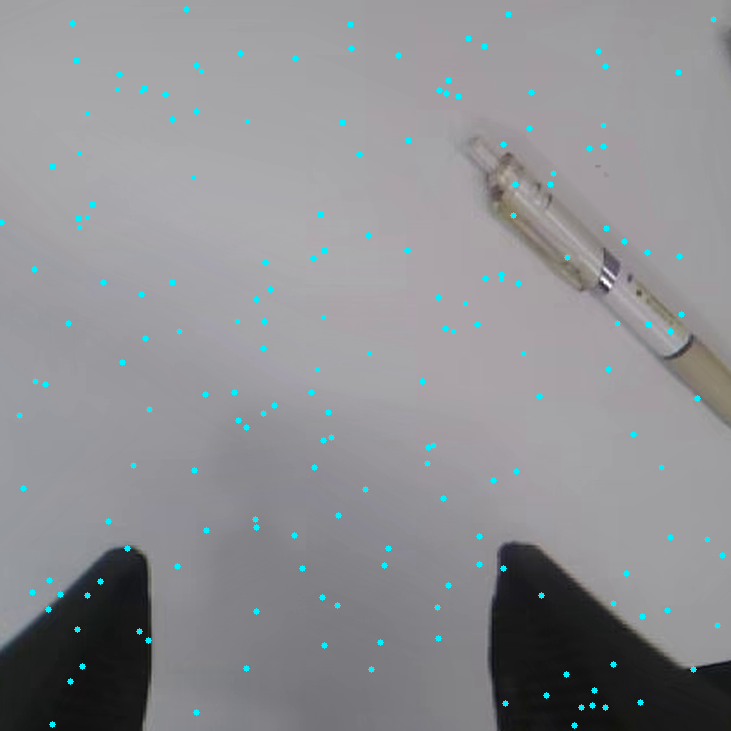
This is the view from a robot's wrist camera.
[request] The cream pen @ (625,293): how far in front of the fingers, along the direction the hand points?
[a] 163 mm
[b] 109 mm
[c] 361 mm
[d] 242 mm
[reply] a
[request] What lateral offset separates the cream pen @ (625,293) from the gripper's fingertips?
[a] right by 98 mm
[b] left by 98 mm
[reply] a
